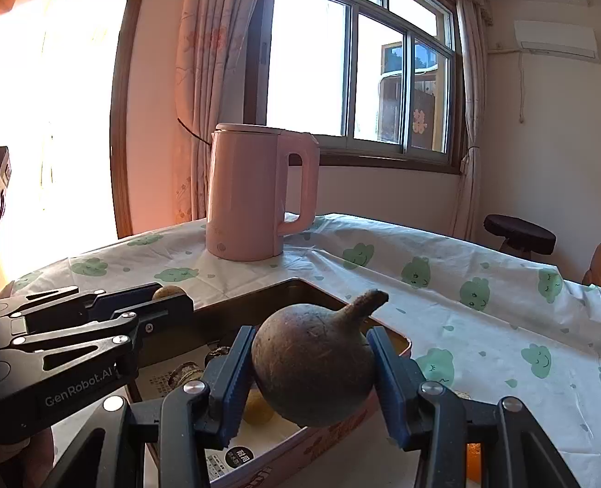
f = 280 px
Comparing the surface at x=195, y=367 and the brown fruit @ x=314, y=364, the more distant object is the surface at x=195, y=367.
Comparing the surface at x=438, y=226 and the surface at x=291, y=481, the more distant object is the surface at x=438, y=226.
Comparing the surface at x=301, y=60 and the surface at x=454, y=319, the more distant object is the surface at x=301, y=60.
Comparing the surface at x=306, y=329 and the surface at x=172, y=251, the more distant object is the surface at x=172, y=251.
